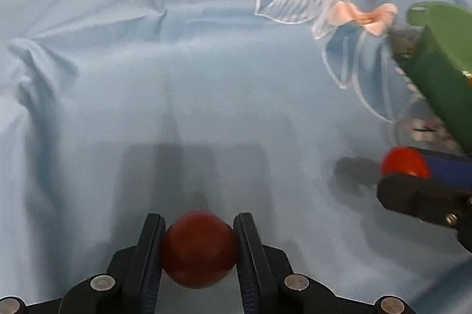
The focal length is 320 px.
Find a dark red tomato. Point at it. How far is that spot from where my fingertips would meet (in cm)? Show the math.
Where the fingertips would meet: pixel (201, 224), depth ≈ 13.1 cm
Dark red tomato: pixel (199, 249), depth ≈ 10.1 cm
Ahead = object depth - fingertip depth = 10.1 - 13.1 = -3.0 cm
Right of the fingertips ≈ -0.1 cm
Down from the fingertips ≈ 0.1 cm
Distance = sqrt(ahead^2 + right^2 + down^2) = sqrt((-3.0)^2 + (-0.1)^2 + 0.1^2) = 3.0 cm
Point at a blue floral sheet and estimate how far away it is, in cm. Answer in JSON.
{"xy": [94, 50], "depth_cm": 23.2}
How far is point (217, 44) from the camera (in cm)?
25.9
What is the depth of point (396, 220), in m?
0.180
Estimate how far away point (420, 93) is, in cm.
21.2
